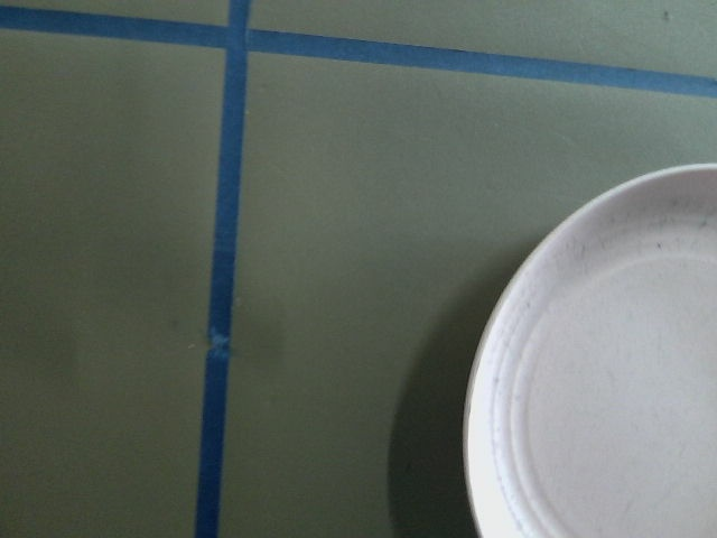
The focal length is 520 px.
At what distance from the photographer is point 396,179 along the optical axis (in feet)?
0.78

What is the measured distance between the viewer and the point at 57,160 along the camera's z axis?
0.731ft

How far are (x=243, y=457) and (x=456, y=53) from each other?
20.8 centimetres

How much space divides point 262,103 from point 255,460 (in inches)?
6.25

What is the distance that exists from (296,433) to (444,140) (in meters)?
0.15

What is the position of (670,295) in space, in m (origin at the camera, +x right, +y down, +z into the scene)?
(0.148, 0.011, 0.248)

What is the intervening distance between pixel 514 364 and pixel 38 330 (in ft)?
0.68

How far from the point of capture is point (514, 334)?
0.766 feet

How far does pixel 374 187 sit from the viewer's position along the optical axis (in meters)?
0.24

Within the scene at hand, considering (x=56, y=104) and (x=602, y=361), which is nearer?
(x=56, y=104)

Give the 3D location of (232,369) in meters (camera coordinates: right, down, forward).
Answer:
(-0.056, 0.043, 0.231)

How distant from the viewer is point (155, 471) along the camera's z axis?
22.7 centimetres

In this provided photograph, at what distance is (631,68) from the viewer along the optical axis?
0.825 ft

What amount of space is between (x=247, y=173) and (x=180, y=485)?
14.1cm

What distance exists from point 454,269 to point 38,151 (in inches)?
7.44

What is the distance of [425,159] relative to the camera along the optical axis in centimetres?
24.0

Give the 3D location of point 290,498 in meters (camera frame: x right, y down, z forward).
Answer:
(-0.031, 0.101, 0.234)

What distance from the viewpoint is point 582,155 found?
249 mm

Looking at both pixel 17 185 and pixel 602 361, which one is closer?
pixel 17 185

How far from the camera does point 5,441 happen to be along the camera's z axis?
0.723 ft
